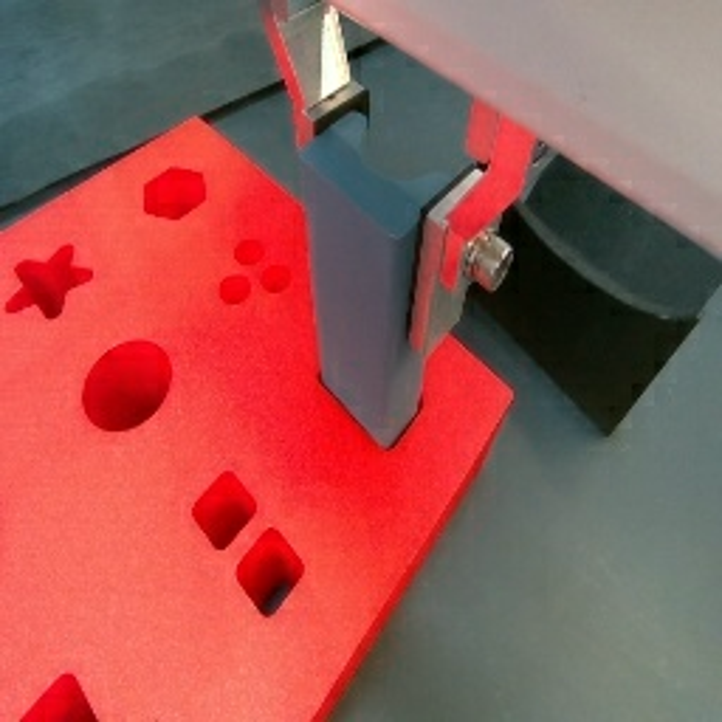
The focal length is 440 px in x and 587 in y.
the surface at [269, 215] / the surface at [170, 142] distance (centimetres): 7.7
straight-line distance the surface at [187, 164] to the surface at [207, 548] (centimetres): 16.8
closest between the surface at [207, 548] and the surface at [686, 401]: surface at [207, 548]
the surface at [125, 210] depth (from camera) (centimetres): 22.8
